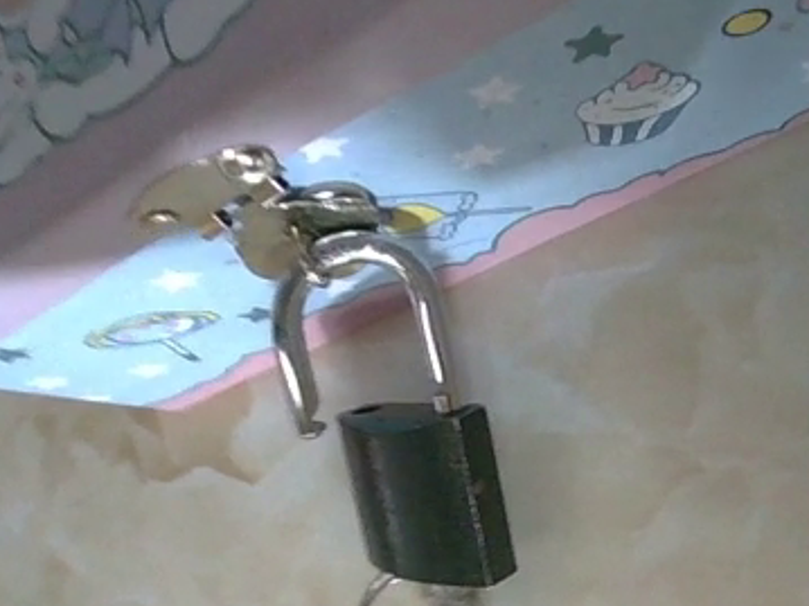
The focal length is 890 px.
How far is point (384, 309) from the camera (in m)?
0.173
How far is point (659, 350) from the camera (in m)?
0.146
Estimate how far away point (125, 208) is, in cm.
11.1
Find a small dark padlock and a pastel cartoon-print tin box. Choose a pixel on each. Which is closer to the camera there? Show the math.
Small dark padlock: pixel (422, 462), depth ≈ 14.0 cm
Pastel cartoon-print tin box: pixel (501, 30), depth ≈ 9.5 cm
Depths: 9.5 < 14.0
Closer to the camera: pastel cartoon-print tin box
